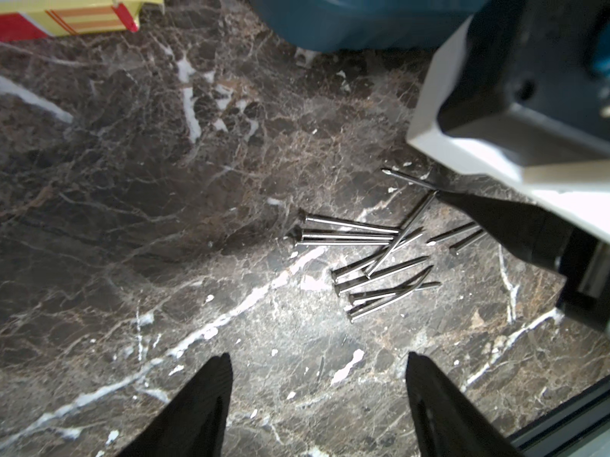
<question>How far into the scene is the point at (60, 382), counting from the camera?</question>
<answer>14.7 centimetres</answer>
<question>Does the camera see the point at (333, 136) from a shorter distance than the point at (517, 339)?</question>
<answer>yep</answer>
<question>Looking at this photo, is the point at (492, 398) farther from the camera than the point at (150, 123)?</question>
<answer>yep</answer>
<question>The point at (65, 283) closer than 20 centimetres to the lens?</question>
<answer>yep</answer>
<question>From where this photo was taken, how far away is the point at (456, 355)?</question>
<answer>20.3 centimetres</answer>
